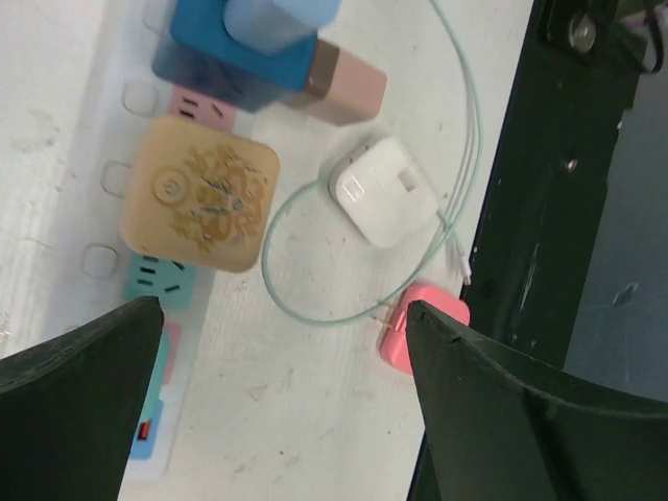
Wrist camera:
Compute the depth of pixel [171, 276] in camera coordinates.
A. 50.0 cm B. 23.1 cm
B
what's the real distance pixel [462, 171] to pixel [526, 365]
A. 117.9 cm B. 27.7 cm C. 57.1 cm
B
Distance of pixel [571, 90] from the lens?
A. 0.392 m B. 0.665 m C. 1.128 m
A
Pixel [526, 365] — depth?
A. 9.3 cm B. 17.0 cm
A
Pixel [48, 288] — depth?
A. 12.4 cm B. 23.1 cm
B
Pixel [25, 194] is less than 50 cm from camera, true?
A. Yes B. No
A
